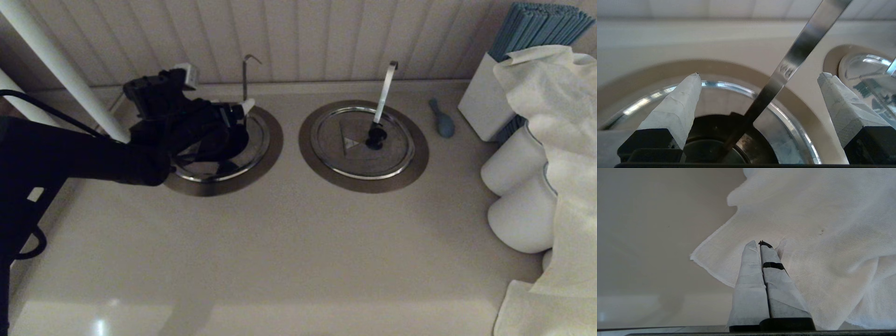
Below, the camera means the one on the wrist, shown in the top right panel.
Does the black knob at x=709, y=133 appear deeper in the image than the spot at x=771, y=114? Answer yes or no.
no
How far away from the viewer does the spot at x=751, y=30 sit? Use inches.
~11.2 in
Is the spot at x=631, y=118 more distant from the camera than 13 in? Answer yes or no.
no
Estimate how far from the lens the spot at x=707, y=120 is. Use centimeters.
~18.2 cm
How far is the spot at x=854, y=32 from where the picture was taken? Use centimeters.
~38.9 cm
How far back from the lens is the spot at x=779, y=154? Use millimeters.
~182 mm
